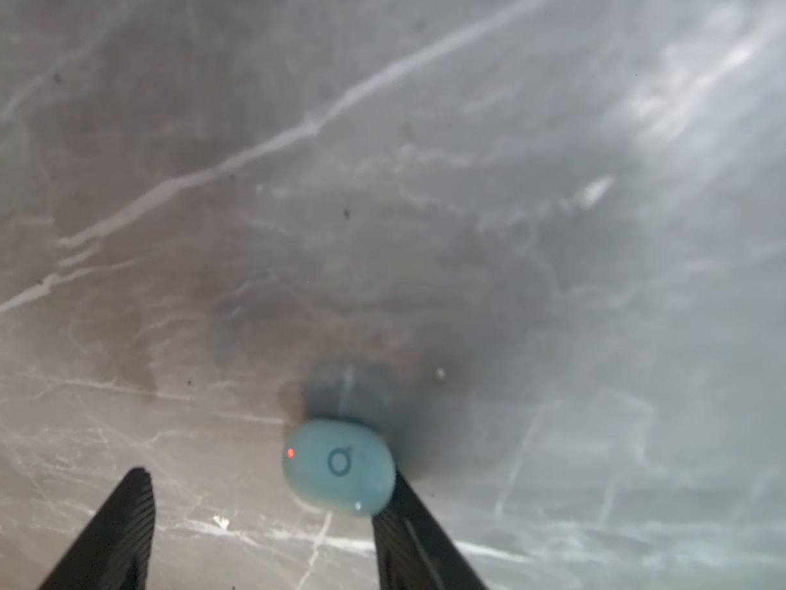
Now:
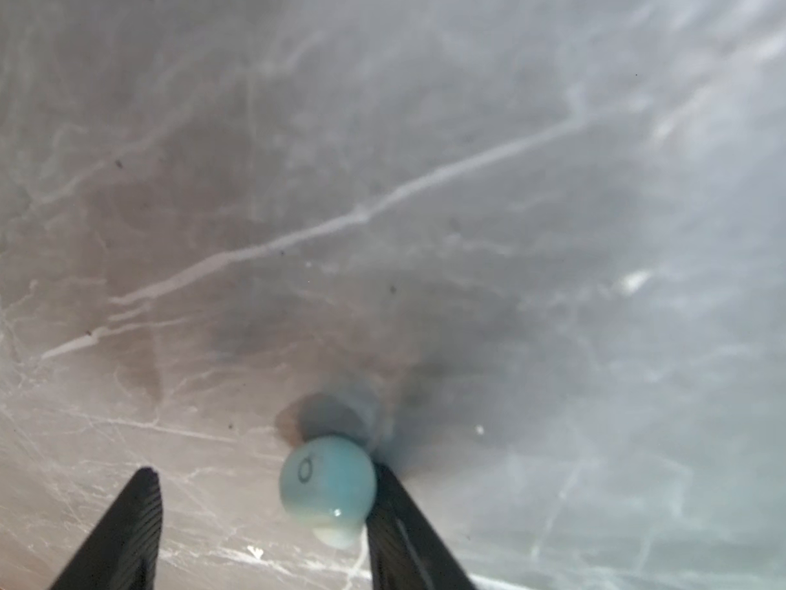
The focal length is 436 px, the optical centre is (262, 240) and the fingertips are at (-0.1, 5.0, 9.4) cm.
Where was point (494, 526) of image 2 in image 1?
[458, 481]
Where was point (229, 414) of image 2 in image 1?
[187, 368]
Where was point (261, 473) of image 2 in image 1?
[223, 434]
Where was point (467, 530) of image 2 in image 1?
[430, 487]
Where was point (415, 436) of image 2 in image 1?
[377, 383]
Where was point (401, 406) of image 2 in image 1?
[360, 349]
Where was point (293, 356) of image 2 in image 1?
[248, 298]
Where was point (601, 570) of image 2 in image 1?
[565, 525]
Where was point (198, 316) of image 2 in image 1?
[150, 255]
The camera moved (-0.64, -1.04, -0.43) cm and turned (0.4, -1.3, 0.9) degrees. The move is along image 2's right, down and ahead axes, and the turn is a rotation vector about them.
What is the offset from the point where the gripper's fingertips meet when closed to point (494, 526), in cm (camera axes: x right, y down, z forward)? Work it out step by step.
Match in image 1: (458, 481)
Lens distortion: small, but non-square pixels can throw off triangulation
Estimated depth ≈ 9.1 cm
Right of the camera ≈ 4.9 cm
Down from the camera ≈ 5.6 cm
Offset = (right, down, depth) − fingertips = (4.9, 5.6, 9.1) − (-0.1, 5.0, 9.4) = (5.0, 0.6, -0.3) cm
Would the fingertips close on that exact spot? maybe
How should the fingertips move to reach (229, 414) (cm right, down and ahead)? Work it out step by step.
Match in image 1: (187, 368)
Lens distortion: small
Without the rotation = (187, 368) rotated by (-0.4, 1.3, -0.9) degrees = (199, 372)
Parallax in y = 372 − 414 = -42 px
Pixels from centre = 372 − 240 = 132 px
Depth = (focal length × move down − pixels from centre × move ahead) / parallax = (436 × (-1.04) − 132 × (-0.43)) / (-42) = (-453.44 − (-56.76)) / (-42) = -396.68 / (-42) = 9.4 cm
Right of the camera ≈ -0.7 cm
Down from the camera ≈ 3.5 cm
Offset = (right, down, depth) − fingertips = (-0.7, 3.5, 9.4) − (-0.1, 5.0, 9.4) = (-0.6, -1.5, 0.0) cm
Would the fingertips close on that exact spot? maybe
